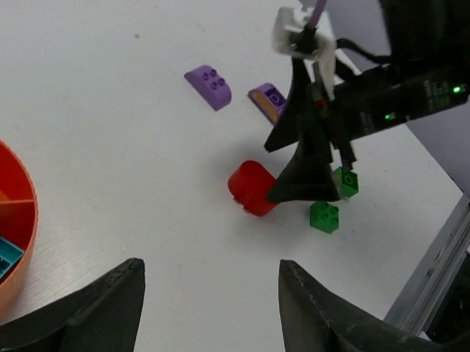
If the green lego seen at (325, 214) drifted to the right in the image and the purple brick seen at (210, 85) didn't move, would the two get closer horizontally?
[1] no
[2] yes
[1] no
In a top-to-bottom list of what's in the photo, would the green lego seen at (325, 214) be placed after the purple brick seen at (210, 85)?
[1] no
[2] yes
[2] yes
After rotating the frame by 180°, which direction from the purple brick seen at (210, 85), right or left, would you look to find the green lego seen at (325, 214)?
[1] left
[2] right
[1] left
